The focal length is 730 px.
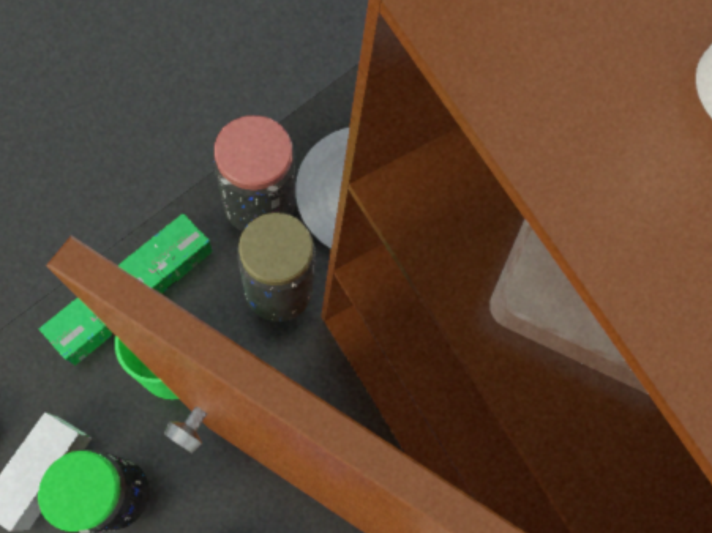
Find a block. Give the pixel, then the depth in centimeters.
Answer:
(27, 470), 70.4 centimeters

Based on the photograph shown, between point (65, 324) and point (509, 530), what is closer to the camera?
point (509, 530)

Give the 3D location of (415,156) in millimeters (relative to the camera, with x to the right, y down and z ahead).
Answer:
(40, -73, 491)

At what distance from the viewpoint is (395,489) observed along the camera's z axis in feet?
0.81

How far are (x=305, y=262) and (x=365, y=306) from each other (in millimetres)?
86

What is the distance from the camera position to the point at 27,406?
0.77 metres

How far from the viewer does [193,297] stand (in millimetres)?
827

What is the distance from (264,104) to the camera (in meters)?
1.79

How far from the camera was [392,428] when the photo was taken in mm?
791

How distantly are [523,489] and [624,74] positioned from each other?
1.308 ft

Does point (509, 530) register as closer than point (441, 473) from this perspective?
Yes

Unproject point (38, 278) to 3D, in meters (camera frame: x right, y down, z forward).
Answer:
(-0.702, 0.026, 1.609)

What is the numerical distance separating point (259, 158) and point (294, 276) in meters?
0.13

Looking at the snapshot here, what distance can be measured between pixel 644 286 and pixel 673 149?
0.201 ft

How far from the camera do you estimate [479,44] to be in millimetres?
306

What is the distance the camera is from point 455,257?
0.47 m

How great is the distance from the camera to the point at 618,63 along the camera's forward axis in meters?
0.31
